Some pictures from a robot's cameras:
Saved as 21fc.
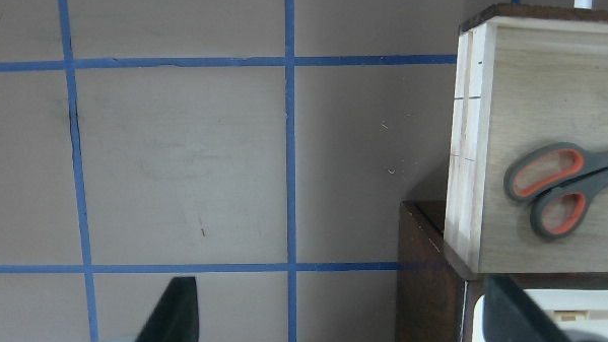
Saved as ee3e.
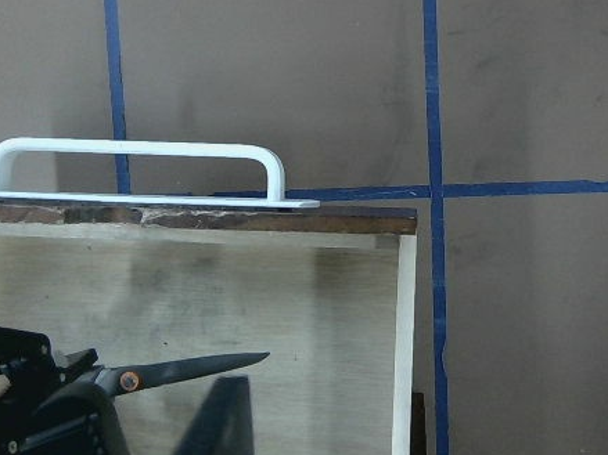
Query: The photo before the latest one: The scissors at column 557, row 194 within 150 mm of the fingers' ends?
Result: No
